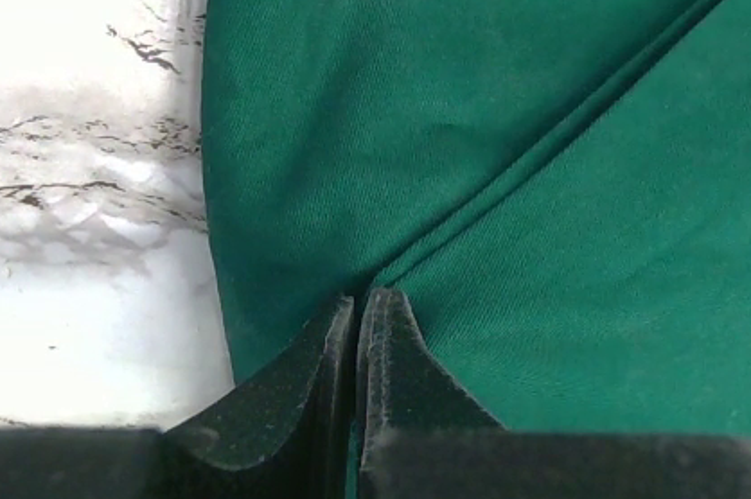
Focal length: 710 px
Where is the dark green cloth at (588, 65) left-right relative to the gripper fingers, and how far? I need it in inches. right by 2.3
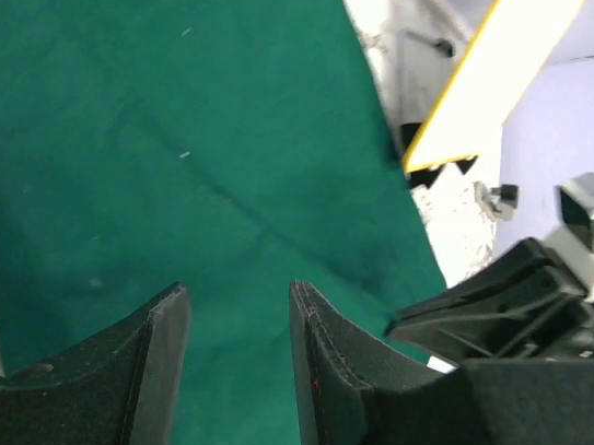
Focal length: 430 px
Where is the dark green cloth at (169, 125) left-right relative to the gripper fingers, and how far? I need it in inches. left by 1.5
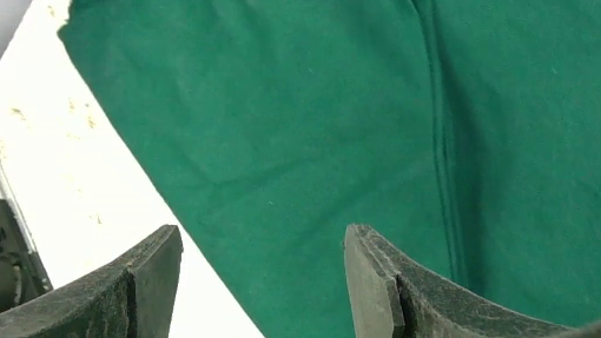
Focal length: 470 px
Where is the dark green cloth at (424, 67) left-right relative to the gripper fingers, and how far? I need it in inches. right by 3.2
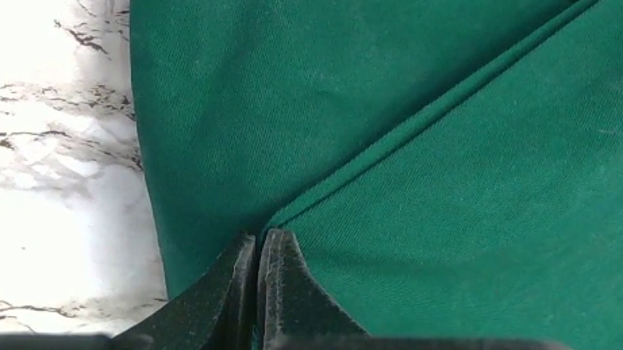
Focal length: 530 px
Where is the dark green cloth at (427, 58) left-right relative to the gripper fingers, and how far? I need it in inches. right by 2.4
